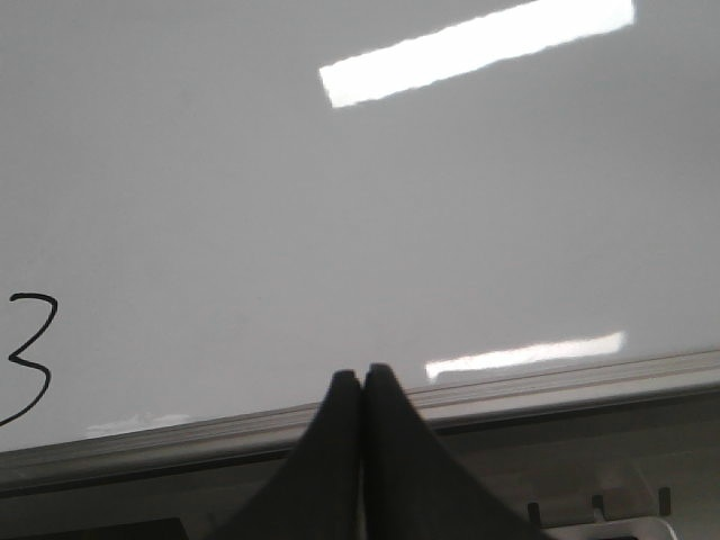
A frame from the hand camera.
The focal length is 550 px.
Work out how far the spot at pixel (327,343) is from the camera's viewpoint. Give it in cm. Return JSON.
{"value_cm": 30.5}
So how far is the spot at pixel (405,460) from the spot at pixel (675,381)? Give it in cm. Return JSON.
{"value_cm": 23.8}
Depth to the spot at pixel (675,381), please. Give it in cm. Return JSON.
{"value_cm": 26.6}
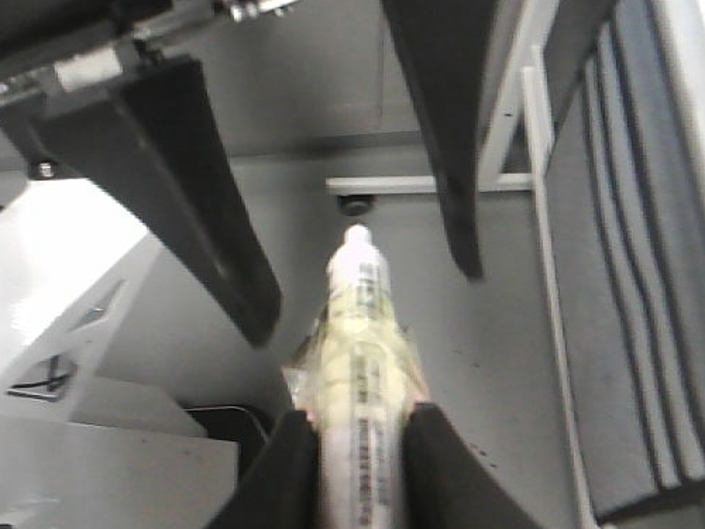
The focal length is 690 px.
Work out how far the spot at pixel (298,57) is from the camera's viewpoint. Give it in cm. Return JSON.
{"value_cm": 110.2}
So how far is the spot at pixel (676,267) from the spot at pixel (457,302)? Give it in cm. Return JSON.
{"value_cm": 76.7}
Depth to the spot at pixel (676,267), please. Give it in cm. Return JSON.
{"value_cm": 46.8}
